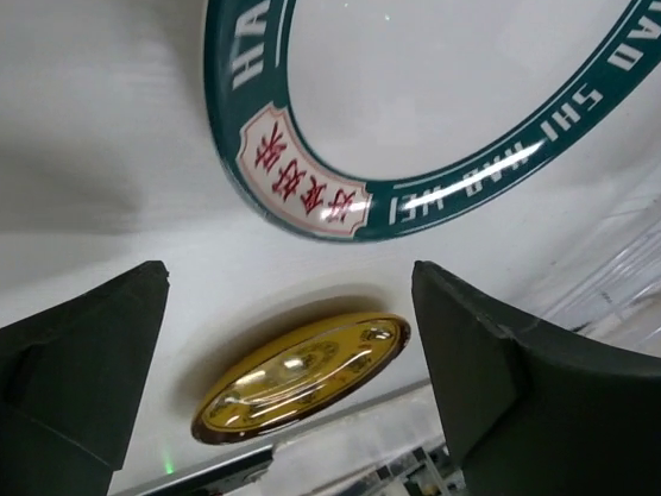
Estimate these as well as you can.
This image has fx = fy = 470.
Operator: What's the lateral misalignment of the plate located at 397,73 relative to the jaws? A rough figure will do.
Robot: 0.03 m to the right
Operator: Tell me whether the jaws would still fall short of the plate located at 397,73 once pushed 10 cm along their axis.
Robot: No
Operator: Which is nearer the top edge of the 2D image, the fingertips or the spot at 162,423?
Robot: The fingertips
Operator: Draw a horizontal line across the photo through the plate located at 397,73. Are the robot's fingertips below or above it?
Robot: Below
